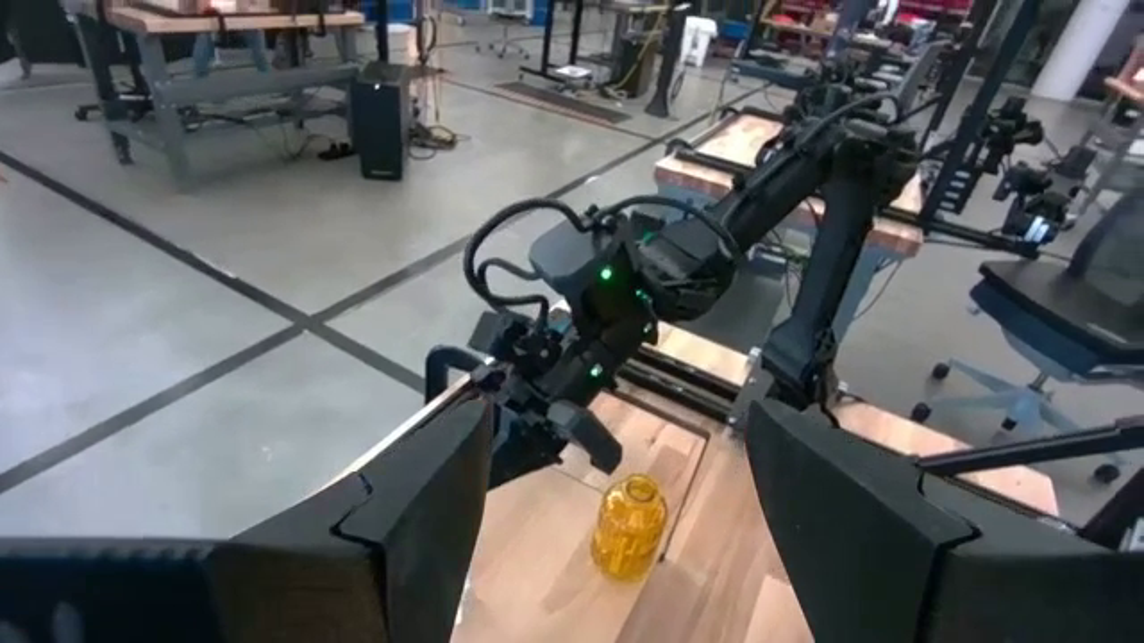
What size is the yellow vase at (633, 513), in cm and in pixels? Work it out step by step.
Actual size: about 10.0 cm
Edges: (617, 577), (644, 475)
Apparent size = sqrt((644 - 617)^2 + (577 - 475)^2) = 106 px
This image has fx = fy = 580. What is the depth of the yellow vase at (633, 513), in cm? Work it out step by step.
Distance = focal length * actual size / apparent size = 580 * 10.0 / 106 = 54.7 cm
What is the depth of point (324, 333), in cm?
225.9
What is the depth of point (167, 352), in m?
2.050
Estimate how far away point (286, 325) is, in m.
2.272
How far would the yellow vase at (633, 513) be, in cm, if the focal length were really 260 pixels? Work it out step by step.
Distance = focal length * actual size / apparent size = 260 * 10.0 / 106 = 24.5 cm
